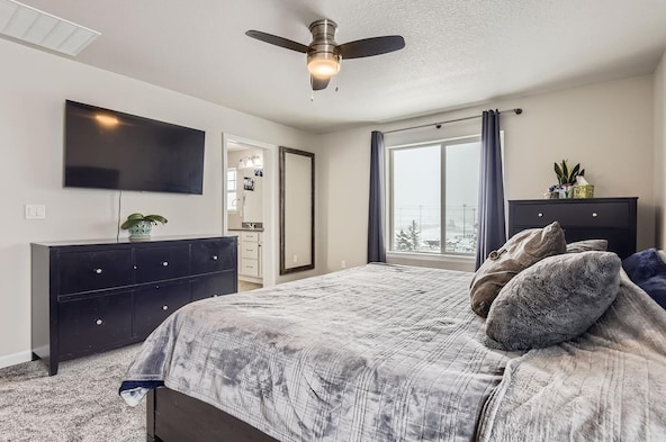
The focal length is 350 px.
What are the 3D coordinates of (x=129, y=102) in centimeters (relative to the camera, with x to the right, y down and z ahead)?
(-203, -118, 349)

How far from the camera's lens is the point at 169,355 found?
166 centimetres

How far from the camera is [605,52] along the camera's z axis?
294 cm

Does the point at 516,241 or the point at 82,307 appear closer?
the point at 516,241

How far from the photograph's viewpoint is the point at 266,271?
5213mm

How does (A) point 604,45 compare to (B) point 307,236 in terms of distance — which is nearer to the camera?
(A) point 604,45

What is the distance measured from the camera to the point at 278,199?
5.20 metres

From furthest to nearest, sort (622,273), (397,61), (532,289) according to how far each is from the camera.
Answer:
(397,61)
(622,273)
(532,289)

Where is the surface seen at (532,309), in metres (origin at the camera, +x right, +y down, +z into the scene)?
(0.64, 0.28, 1.12)

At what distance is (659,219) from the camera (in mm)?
3181

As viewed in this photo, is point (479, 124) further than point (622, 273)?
Yes

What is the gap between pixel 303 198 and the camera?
5.67m

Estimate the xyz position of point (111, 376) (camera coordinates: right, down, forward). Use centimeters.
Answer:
(-161, 113, 255)

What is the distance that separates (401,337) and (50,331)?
105 inches

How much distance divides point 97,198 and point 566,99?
4.88 meters

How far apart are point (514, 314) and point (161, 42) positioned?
9.93 feet

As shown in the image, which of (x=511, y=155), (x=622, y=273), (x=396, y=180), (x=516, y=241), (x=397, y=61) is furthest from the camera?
(x=396, y=180)

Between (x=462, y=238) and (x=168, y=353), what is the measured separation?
3933 millimetres

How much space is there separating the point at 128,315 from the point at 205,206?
1.59 m

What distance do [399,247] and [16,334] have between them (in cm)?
434

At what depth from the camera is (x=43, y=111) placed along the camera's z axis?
293 cm

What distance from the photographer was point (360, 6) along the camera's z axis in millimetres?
2294

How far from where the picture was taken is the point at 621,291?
48.7 inches
